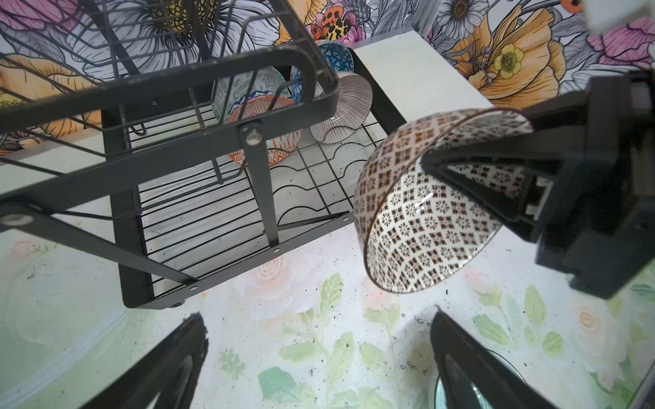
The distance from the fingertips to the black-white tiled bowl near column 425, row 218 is 12.6cm.
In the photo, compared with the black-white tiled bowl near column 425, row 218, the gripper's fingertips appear lower.
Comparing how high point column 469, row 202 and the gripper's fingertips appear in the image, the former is higher.
